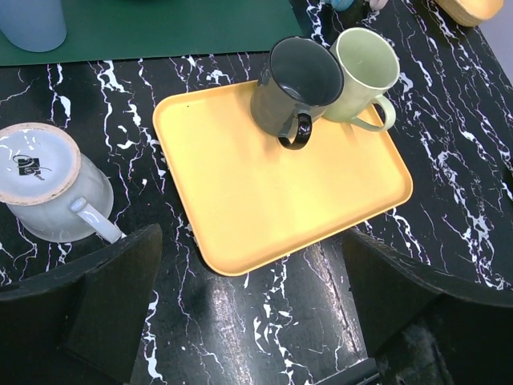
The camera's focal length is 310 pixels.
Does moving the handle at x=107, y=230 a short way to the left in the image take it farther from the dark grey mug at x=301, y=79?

yes

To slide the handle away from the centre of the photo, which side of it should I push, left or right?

right

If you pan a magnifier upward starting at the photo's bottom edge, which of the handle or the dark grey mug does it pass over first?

the handle

